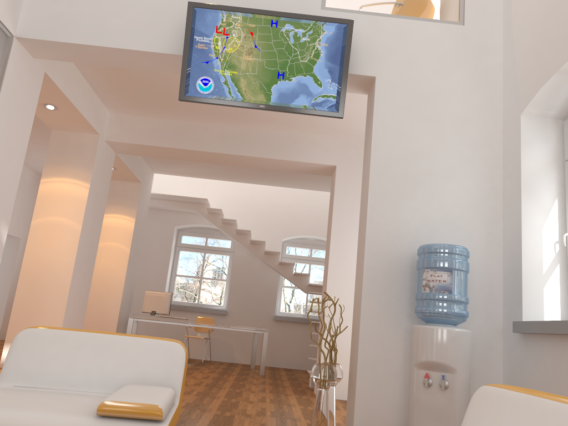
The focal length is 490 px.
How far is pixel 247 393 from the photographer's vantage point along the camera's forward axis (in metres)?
5.72

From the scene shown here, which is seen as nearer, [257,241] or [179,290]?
[257,241]

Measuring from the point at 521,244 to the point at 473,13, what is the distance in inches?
86.4

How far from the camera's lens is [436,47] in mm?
4380

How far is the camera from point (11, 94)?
14.1ft

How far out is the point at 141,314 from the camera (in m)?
9.98

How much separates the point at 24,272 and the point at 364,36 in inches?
189

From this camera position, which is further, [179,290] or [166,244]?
[179,290]

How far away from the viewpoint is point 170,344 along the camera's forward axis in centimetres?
269

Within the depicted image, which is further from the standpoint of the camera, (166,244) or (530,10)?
(166,244)

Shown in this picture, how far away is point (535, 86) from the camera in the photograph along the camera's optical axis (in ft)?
12.3

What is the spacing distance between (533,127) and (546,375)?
6.24 ft

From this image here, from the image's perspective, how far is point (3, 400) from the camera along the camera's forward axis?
2147 millimetres

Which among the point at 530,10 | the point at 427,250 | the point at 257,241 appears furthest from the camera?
the point at 257,241

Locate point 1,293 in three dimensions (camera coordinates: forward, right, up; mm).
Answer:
(9639, -5538, -1571)

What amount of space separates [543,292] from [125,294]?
6.63 metres

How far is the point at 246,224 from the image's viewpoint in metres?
10.5

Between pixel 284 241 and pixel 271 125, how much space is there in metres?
4.52

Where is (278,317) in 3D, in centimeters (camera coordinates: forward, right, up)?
(999, -11, -211)

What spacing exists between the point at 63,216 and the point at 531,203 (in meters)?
5.26

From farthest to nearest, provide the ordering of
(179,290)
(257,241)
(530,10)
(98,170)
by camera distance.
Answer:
(179,290) > (257,241) > (98,170) > (530,10)

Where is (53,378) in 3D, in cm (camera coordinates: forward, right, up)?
(251, -118, -84)

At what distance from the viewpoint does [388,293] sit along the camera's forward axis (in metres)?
3.88
